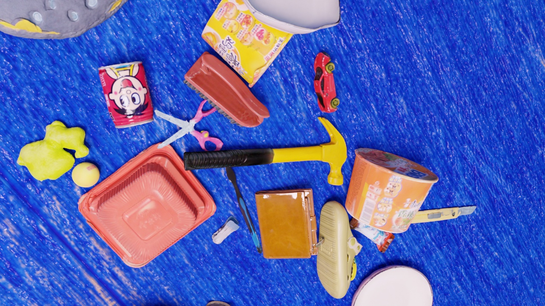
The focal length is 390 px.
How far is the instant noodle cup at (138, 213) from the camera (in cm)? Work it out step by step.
Edge pixels: (103, 239), (192, 173)
Physical span across the view ≈ 18.4 cm
Span in the image = sqrt((192 - 103)^2 + (239 - 173)^2) = 111 px
Depth = focal length * physical span / span in the image = 390 * 18.4 / 111 = 64.6 cm
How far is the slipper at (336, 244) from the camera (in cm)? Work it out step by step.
Edge pixels: (342, 205), (331, 296)
Physical span across the view ≈ 17.4 cm
Span in the image = sqrt((342 - 331)^2 + (296 - 205)^2) = 92 px
Depth = focal length * physical span / span in the image = 390 * 17.4 / 92 = 73.8 cm
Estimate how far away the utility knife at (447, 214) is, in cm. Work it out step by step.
Edge pixels: (414, 217), (474, 211)
Physical span across the view ≈ 12.9 cm
Span in the image = sqrt((474 - 414)^2 + (217 - 211)^2) = 60 px
Depth = focal length * physical span / span in the image = 390 * 12.9 / 60 = 83.8 cm
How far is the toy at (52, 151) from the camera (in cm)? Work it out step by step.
Edge pixels: (30, 173), (82, 128)
Physical span across the view ≈ 10.7 cm
Span in the image = sqrt((82 - 30)^2 + (173 - 128)^2) = 69 px
Depth = focal length * physical span / span in the image = 390 * 10.7 / 69 = 60.5 cm
